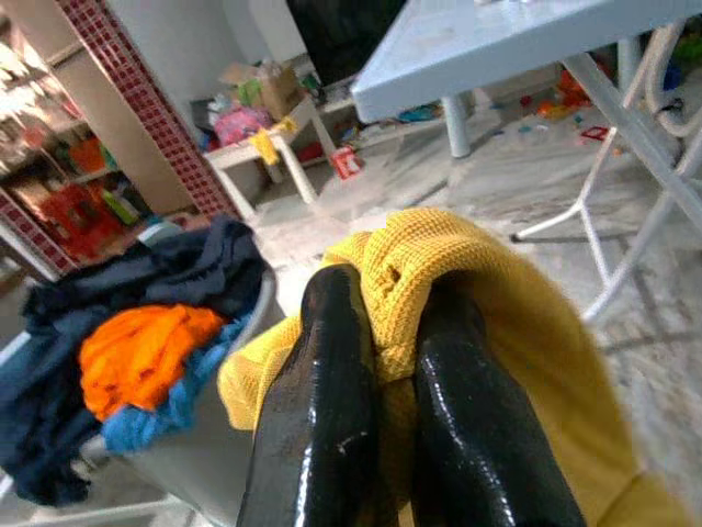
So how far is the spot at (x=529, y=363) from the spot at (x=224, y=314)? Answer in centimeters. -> 55.6 centimeters.
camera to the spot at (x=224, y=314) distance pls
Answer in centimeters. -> 61.1 centimeters.
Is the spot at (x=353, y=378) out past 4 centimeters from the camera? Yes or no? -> Yes.
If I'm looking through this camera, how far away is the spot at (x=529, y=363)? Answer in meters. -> 0.100 meters.
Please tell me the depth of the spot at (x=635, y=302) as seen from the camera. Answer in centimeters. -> 100.9 centimeters.
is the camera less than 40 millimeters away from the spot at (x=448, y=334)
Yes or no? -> No.
